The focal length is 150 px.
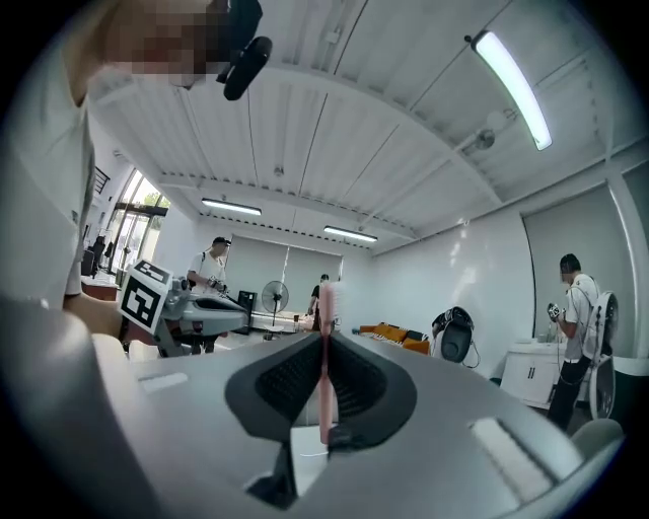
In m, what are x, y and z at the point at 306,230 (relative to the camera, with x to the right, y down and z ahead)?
(-0.530, -0.714, 4.056)

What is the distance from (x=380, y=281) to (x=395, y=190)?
2.841m

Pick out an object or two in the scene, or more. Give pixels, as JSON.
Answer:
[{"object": "toothbrush", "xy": [325, 370]}]

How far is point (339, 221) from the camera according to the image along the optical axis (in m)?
3.301

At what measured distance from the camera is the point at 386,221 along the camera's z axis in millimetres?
2902

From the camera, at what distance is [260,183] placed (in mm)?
2269

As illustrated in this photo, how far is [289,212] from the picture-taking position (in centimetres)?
314.6

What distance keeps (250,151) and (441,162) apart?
7.292ft

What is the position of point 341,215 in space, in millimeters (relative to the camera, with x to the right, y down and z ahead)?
(261, -739, 2647)

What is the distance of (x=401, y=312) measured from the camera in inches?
129.52

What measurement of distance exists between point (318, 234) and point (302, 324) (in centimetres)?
249.0

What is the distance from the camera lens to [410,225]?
294.8cm

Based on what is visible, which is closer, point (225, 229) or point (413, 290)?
point (413, 290)

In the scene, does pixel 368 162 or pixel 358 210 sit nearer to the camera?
pixel 368 162

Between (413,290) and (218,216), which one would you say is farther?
(218,216)

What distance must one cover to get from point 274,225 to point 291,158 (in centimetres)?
249.9

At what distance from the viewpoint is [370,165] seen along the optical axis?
5.509ft

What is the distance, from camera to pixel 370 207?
8.470ft
